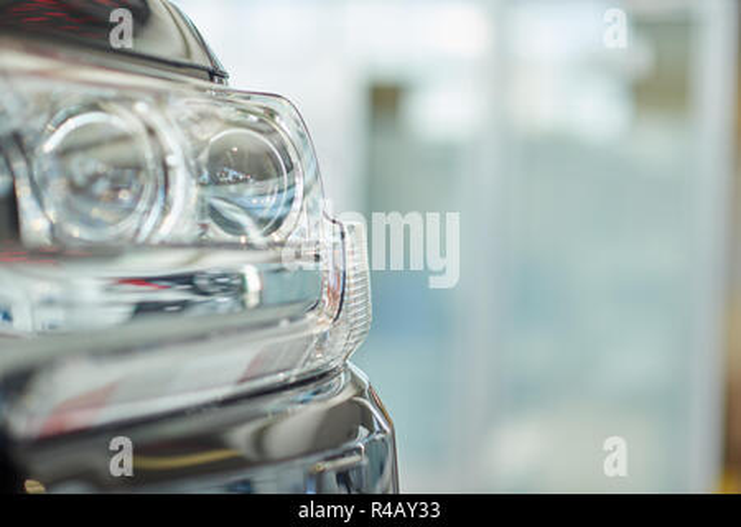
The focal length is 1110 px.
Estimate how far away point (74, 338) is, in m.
0.577
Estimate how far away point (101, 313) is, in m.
0.584
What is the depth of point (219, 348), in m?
0.629
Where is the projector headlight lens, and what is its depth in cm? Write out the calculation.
Pixel: (99, 177)
Edge pixels: (71, 116), (129, 239)
Apparent size = √((129 − 71)² + (239 − 116)²) = 136 px
True size ≈ 7.5 cm
Depth = focal length × true size / apparent size = 1110 × 7.5 / 136 = 61.2 cm
